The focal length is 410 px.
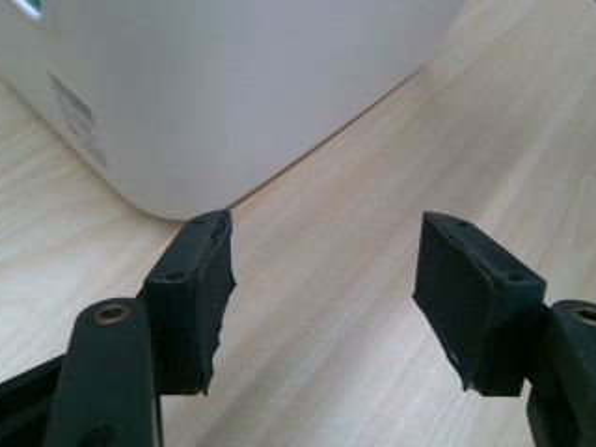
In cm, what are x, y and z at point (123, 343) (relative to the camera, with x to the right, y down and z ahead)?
(-2.7, 1.9, 6.3)

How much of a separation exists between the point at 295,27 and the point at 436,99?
0.588ft

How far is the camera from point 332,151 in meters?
0.232

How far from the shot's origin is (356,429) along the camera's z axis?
0.156 metres

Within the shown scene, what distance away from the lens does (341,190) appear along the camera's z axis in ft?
0.715

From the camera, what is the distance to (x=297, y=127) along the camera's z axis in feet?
0.599

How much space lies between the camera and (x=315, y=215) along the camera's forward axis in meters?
0.206

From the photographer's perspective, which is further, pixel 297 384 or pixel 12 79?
pixel 12 79

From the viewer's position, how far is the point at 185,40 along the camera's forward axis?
10.6cm

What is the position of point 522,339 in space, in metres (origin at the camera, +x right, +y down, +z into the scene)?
(0.041, 0.021, 0.074)

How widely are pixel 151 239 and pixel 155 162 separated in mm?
49

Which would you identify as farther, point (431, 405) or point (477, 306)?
point (431, 405)

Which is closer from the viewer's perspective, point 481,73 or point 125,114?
point 125,114

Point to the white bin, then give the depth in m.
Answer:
[205, 82], 0.121 m

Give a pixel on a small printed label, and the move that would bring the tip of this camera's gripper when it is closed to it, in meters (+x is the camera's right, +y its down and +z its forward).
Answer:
(79,116), offset (-0.087, -0.046, 0.031)

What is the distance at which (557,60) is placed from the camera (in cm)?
34.3

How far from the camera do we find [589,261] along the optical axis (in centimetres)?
22.7

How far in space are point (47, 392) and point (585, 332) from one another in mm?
87

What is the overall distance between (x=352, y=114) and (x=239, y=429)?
16.8 cm
